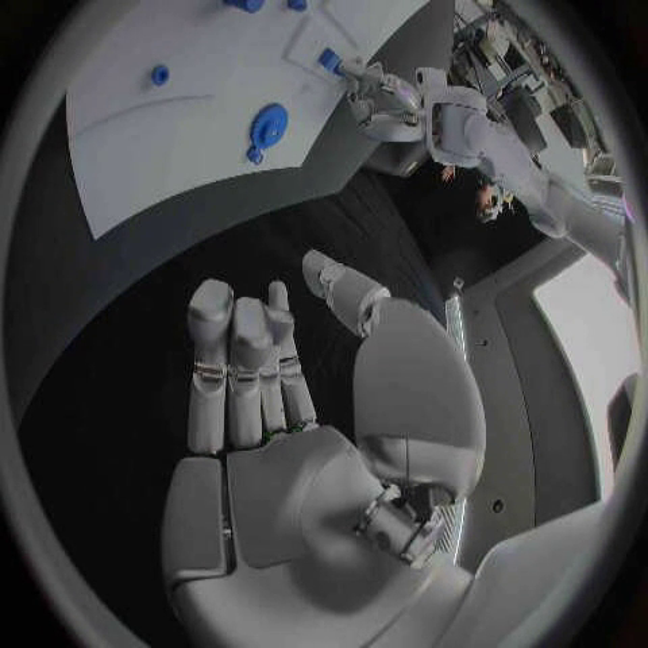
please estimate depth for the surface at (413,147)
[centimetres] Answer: About 94.3 centimetres
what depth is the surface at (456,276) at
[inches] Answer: About 108.4 inches
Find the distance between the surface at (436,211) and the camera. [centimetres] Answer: About 232.6 centimetres
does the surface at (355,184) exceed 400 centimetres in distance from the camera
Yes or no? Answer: No
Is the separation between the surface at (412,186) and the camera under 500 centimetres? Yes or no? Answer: Yes
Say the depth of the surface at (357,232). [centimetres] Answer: About 149.2 centimetres
